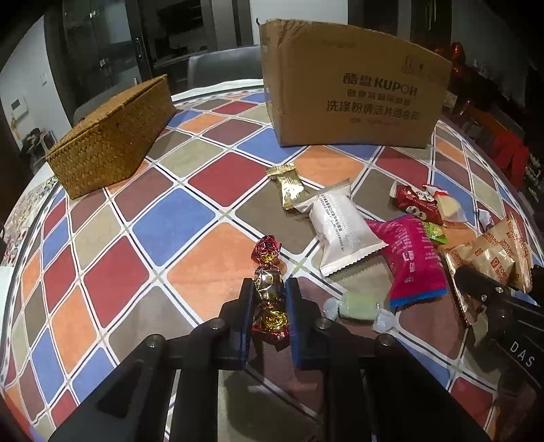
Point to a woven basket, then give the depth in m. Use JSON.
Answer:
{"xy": [112, 136], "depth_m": 0.183}

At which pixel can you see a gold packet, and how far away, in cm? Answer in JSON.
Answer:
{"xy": [289, 187], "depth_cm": 17.8}

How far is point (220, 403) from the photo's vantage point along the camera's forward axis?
3.54 inches

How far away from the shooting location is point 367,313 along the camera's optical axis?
11.1cm

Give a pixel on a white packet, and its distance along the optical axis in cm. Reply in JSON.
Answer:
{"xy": [340, 228], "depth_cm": 13.1}

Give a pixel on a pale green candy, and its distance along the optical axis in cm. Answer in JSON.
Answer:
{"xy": [360, 303], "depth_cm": 11.5}

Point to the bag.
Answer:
[490,255]

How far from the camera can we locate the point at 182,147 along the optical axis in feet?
0.844

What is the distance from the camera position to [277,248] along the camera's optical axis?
131 mm

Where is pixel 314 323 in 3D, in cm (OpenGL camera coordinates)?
(1.8, -3.6, -7.5)

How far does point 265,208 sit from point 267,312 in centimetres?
9.7

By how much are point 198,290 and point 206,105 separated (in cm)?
39.3

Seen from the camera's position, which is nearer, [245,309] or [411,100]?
[245,309]

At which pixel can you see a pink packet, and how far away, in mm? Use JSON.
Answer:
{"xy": [411, 262], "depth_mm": 108}

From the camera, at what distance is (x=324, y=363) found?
0.198ft

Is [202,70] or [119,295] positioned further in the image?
[202,70]

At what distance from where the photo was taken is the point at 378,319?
0.371 feet

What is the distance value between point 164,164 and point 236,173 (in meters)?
0.108

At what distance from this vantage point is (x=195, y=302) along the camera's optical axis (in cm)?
13.0

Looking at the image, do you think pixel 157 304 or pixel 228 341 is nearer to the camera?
pixel 228 341

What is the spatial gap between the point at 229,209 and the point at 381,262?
13.1cm

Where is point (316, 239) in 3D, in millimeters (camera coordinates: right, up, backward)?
(35, -6, -155)

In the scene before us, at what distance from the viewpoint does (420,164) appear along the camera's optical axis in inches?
8.36
